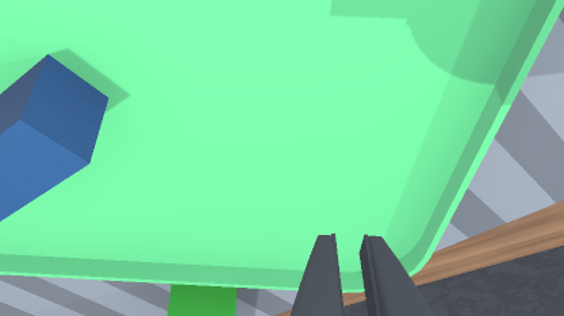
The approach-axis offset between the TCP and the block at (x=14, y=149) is 51 mm.
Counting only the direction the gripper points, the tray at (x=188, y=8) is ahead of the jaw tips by 81 mm.
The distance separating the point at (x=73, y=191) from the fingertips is 159 mm.
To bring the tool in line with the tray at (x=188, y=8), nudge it left.
